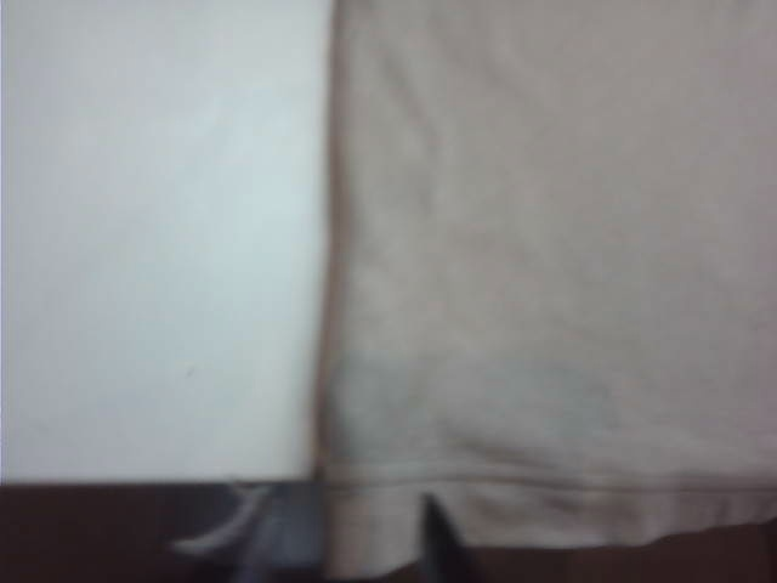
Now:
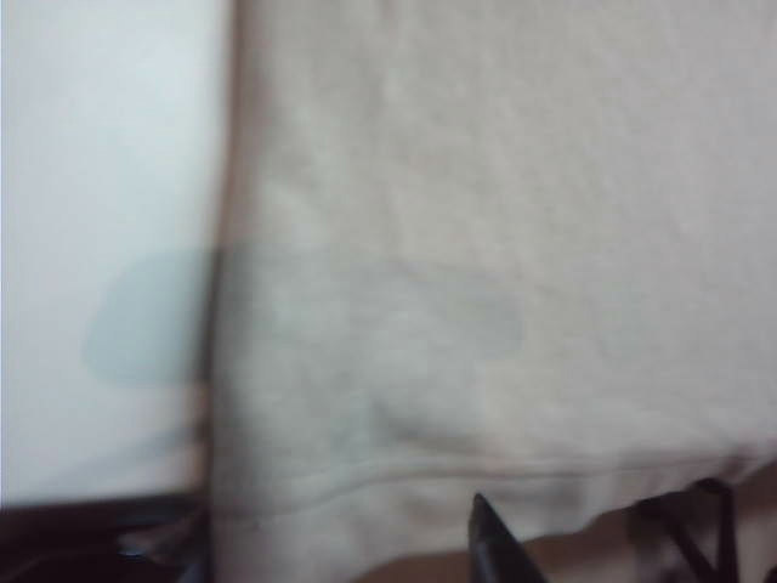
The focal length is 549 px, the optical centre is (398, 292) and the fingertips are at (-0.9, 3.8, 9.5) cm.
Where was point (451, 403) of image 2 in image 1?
[501, 424]
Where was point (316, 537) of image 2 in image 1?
[395, 508]
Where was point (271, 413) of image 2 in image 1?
[358, 421]
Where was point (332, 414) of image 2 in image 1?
[405, 424]
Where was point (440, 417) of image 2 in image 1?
[493, 434]
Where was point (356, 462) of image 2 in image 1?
[427, 460]
